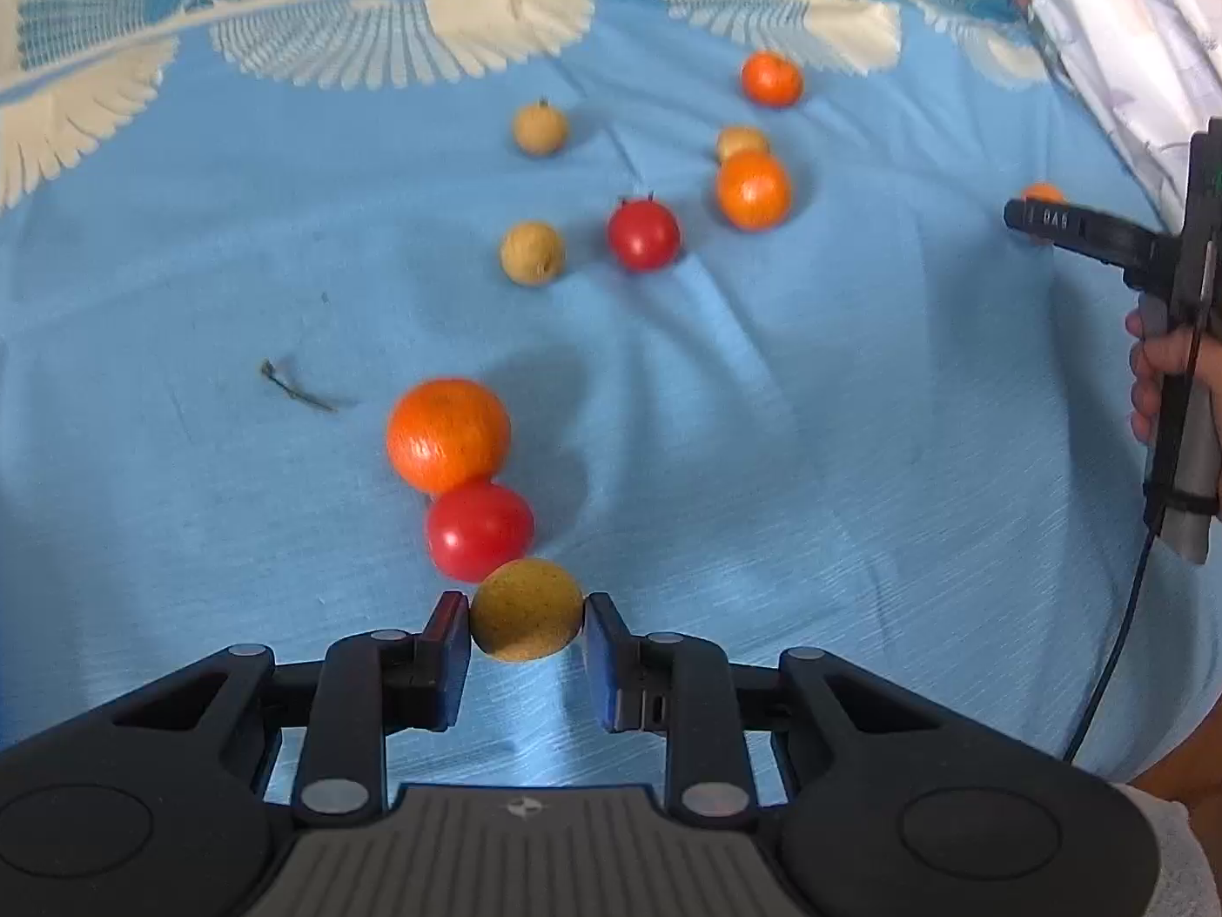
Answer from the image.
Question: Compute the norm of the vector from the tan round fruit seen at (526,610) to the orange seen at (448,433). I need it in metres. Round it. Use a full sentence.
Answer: A straight line from the tan round fruit seen at (526,610) to the orange seen at (448,433) would be 0.07 metres long.

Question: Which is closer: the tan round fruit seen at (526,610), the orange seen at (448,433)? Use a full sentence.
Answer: Comparing the tan round fruit seen at (526,610) with the orange seen at (448,433), the nearer to the camera is the tan round fruit.

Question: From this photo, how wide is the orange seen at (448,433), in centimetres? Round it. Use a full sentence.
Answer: Measured across, the orange seen at (448,433) comes to 4 centimetres.

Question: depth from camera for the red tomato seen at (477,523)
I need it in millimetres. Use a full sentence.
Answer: The depth of the red tomato seen at (477,523) is 174 millimetres.

